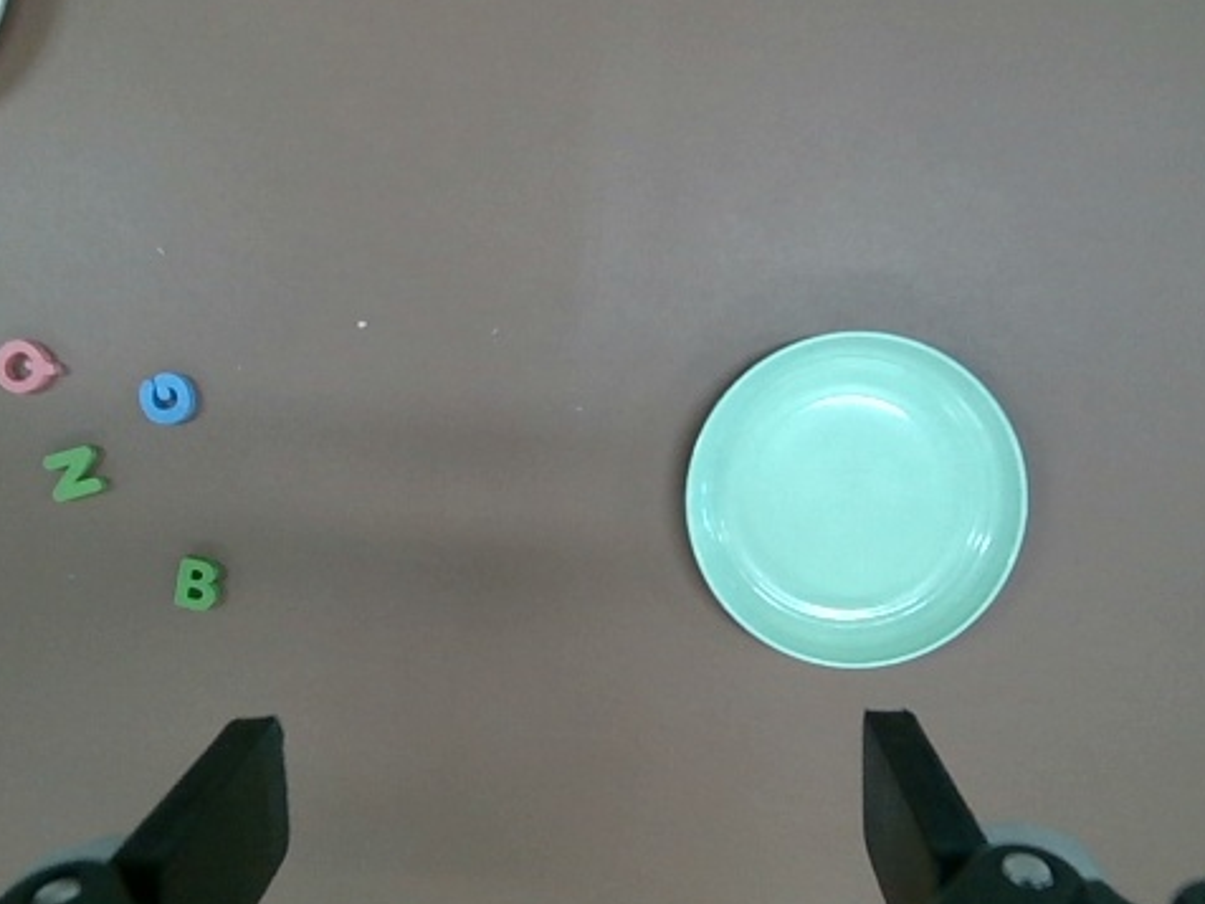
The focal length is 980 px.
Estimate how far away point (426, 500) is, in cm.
60.2
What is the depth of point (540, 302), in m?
0.59
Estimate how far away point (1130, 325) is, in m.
0.58
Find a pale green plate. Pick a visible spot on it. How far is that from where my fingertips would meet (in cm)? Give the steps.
Where the fingertips would meet: pixel (574, 730), depth ≈ 16.4 cm
Pale green plate: pixel (854, 469), depth ≈ 58.6 cm
Ahead = object depth - fingertip depth = 58.6 - 16.4 = 42.2 cm
Right of the fingertips ≈ 13.9 cm
Down from the fingertips ≈ -0.2 cm
Straight-line distance = √(ahead² + right² + down²) = √(42.2² + 13.9² + (-0.2)²) = 44.4 cm
